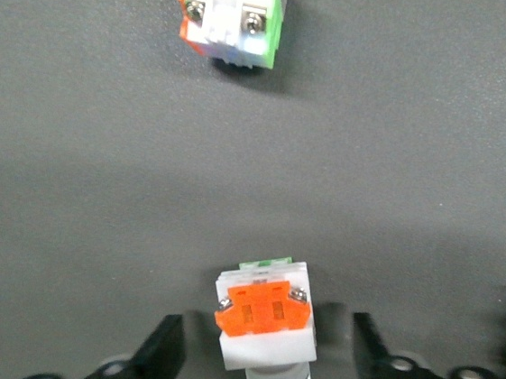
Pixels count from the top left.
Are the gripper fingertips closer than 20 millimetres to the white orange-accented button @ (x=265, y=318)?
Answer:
No
